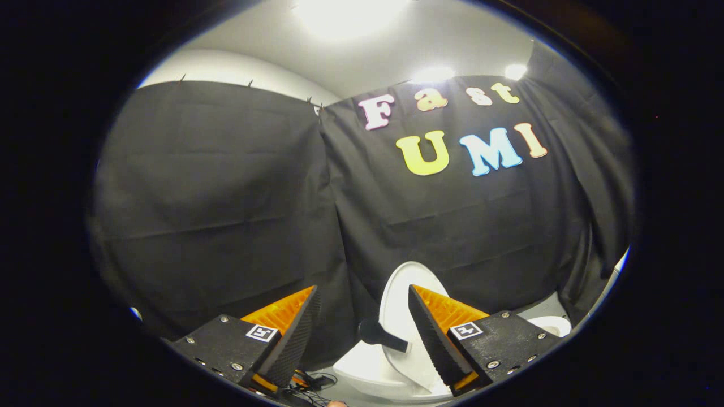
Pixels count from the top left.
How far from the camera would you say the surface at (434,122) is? 110.8 centimetres
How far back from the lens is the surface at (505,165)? 89.7 centimetres
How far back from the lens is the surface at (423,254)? 107.0 centimetres
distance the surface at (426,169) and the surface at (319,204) 71.2 centimetres
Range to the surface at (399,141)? 117.9 centimetres
